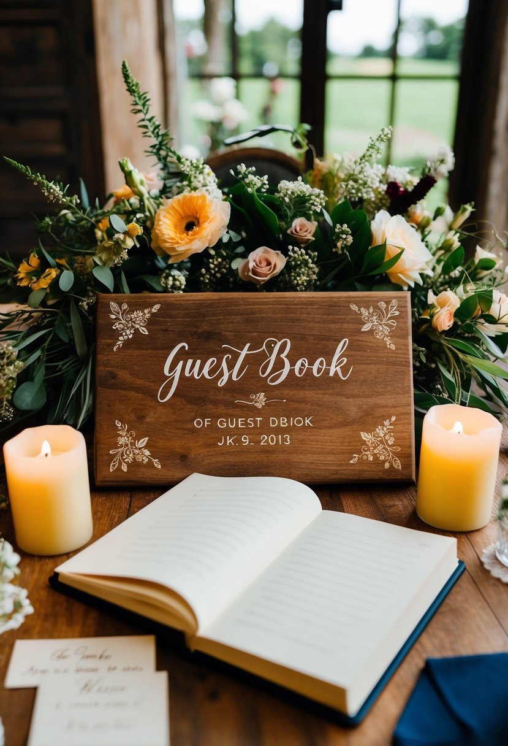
depth at the open guest book at column 274, row 584 (centimetres): 77.9
distance the rustic wooden sign at column 254, row 386 to the yellow pillar candle at column 458, row 467 (centimetres): 20.8
camera-to-rustic wooden sign at column 254, row 386 distance (centimetres): 94.0
range the leafy branch at column 151, row 127 to point column 294, row 570 (centimetres): 54.4
